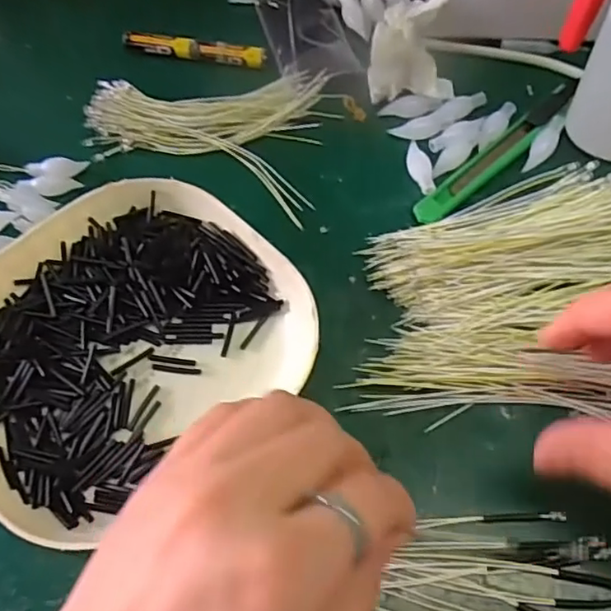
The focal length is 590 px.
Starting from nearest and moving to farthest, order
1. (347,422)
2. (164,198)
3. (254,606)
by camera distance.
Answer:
(254,606)
(347,422)
(164,198)

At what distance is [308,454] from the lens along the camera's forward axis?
0.523 feet

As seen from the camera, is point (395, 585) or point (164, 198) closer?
point (395, 585)

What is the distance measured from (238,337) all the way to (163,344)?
32 mm

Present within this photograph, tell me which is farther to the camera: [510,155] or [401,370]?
[510,155]

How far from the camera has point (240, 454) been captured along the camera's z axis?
0.503 feet

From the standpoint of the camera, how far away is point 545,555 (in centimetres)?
19.9

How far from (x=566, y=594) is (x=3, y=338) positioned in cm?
23.5

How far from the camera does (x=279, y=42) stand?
1.084ft

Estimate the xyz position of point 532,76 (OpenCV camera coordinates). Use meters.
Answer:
(0.121, -0.122, 0.313)

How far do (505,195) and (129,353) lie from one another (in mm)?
185

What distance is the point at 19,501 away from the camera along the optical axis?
21.3 cm

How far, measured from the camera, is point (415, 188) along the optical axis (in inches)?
11.04

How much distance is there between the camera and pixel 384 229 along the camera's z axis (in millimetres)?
274

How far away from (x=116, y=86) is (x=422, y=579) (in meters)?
0.276

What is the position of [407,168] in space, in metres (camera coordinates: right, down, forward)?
(0.049, -0.066, 0.286)

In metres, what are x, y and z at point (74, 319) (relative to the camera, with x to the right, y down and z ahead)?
(-0.099, 0.006, 0.254)

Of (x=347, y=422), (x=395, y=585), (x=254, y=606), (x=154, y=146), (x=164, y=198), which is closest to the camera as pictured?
(x=254, y=606)

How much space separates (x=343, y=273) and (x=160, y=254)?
82 mm

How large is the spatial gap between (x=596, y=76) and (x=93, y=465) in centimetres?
26.4

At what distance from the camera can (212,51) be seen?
33.1cm

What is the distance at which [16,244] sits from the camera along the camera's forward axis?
26.3cm

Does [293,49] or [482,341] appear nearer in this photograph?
[482,341]
